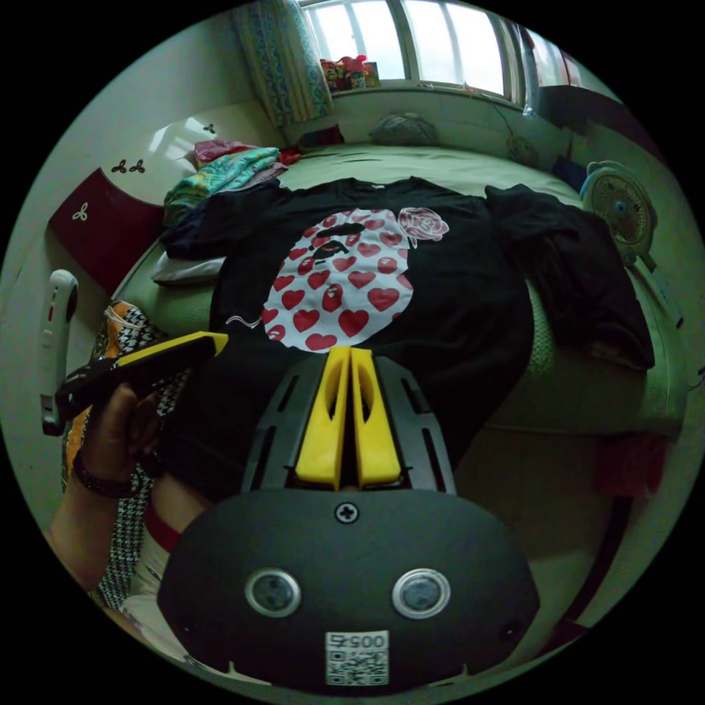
depth at point (x=342, y=264): 31.0 cm
point (x=345, y=328) vs point (x=319, y=507) farther: point (x=345, y=328)
point (x=423, y=215) z distance from camera: 33.6 cm
point (x=338, y=317) camera range: 27.1 cm
point (x=420, y=225) z distance from camera: 33.1 cm
